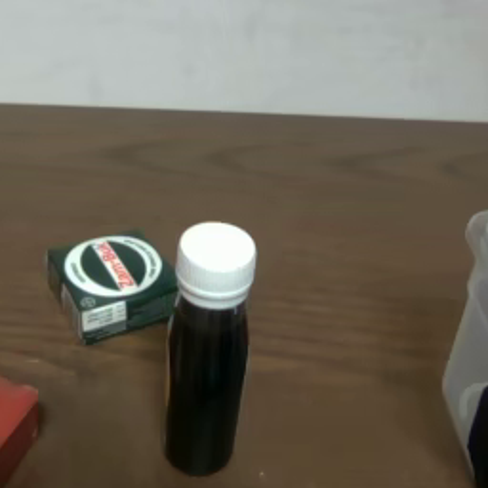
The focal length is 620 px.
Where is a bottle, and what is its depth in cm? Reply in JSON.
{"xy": [218, 254], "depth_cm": 23.0}
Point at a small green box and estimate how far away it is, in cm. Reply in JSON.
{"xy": [111, 275], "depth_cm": 35.1}
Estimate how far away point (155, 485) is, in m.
0.271
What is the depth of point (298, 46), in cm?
58.6
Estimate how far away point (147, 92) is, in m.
0.612
